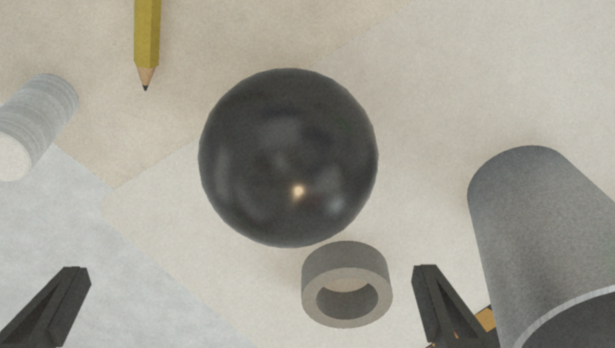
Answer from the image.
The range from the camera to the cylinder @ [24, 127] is 17 cm.
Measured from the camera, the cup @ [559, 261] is 16 cm away.
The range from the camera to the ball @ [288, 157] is 15 cm.
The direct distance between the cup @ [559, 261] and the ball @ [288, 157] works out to 9 cm.
